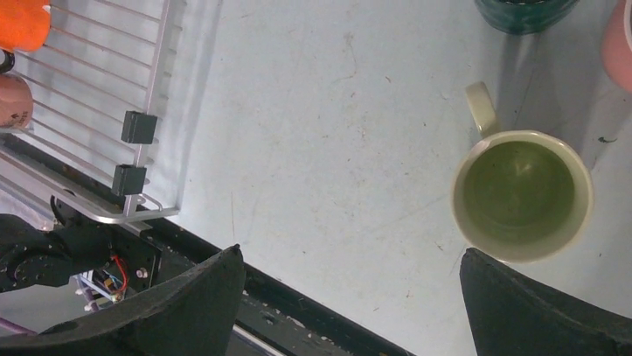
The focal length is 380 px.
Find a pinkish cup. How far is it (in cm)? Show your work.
Position in the image: (3, 101)
Edges: (7, 74), (7, 128)
Span in the image = 128 - 74 = 54 px
Actual span: about 6.5 cm
Distance = focal length * actual span / span in the image = 380 * 6.5 / 54 = 45.7 cm
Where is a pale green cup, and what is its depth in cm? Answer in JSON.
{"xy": [522, 194], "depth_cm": 31.8}
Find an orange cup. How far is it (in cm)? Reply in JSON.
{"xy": [12, 22], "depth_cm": 41.3}
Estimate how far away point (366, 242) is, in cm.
38.4
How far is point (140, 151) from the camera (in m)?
0.387
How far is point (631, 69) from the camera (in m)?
0.213
